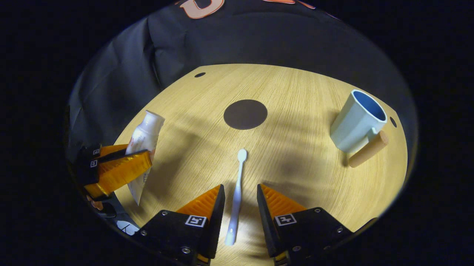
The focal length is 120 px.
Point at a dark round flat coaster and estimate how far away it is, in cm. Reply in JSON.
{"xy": [244, 114], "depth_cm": 24.2}
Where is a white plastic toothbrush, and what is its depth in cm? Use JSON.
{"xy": [237, 188], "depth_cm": 15.2}
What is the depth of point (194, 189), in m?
0.16
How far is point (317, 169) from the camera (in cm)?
14.9
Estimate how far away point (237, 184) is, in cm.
15.6
